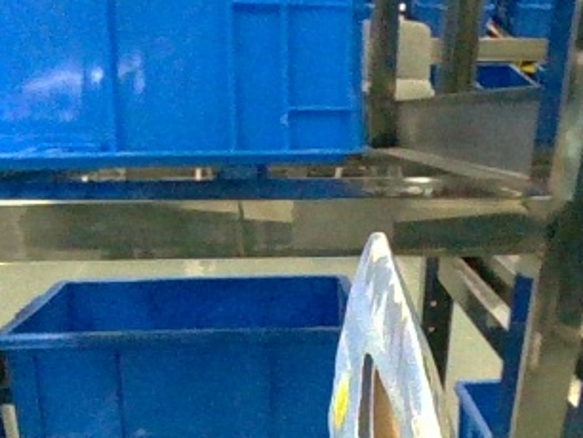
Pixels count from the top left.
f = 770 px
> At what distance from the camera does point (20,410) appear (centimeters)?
Approx. 96.0 centimeters.
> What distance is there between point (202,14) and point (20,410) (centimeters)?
Approx. 71.0 centimeters.
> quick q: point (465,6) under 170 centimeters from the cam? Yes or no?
Yes.
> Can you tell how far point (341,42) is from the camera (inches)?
Approx. 16.7 inches.
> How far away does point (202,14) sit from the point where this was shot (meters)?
Approx. 0.412 meters.
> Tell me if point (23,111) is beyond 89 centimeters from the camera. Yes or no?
No.
